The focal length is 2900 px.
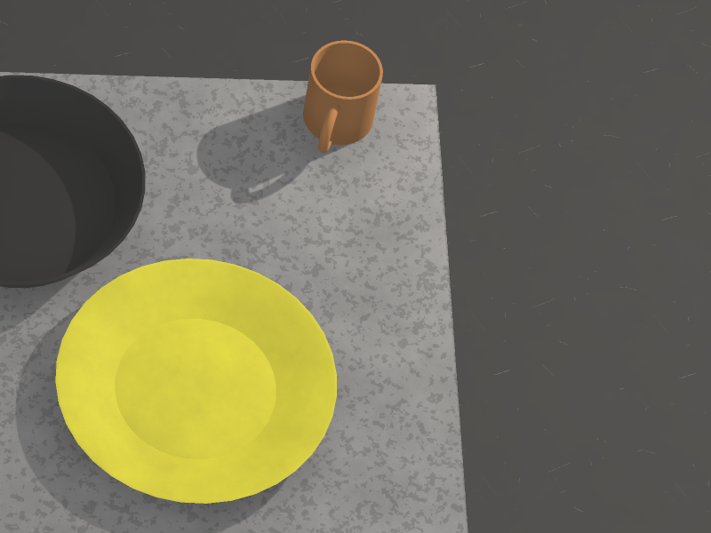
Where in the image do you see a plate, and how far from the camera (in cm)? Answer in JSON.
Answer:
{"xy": [195, 380], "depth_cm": 271.3}

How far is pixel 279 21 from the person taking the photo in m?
3.963

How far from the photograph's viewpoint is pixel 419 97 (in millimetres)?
2920

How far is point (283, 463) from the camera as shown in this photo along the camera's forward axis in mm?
2661

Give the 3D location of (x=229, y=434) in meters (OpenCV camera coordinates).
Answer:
(-0.116, 0.156, 2.686)

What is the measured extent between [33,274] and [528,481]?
105.0cm

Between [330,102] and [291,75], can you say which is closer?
[330,102]

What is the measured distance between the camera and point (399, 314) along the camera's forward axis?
9.124ft

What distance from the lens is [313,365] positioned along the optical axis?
2.721m

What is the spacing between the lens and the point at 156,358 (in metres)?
2.721

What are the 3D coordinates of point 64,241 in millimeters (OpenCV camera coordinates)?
(-278, -24, 2778)

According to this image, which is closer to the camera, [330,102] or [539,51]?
[330,102]

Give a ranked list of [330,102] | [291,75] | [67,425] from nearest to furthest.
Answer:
[67,425] < [330,102] < [291,75]

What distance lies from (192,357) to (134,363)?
0.055 m

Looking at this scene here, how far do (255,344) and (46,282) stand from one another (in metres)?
0.205

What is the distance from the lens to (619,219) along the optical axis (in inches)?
151.67

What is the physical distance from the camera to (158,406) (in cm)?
269.4

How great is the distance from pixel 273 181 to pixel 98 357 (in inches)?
10.63
